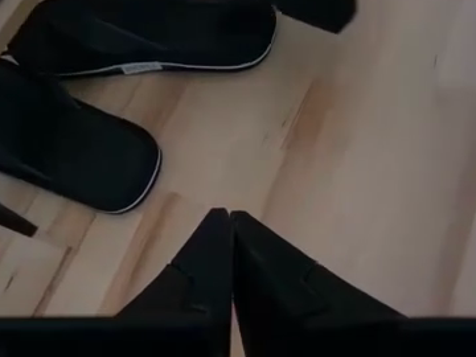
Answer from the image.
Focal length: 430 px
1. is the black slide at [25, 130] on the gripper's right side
No
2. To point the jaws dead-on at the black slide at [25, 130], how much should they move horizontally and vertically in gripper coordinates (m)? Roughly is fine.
0.17 m to the left, 0.06 m down
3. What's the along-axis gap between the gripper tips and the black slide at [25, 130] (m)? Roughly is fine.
About 0.30 m
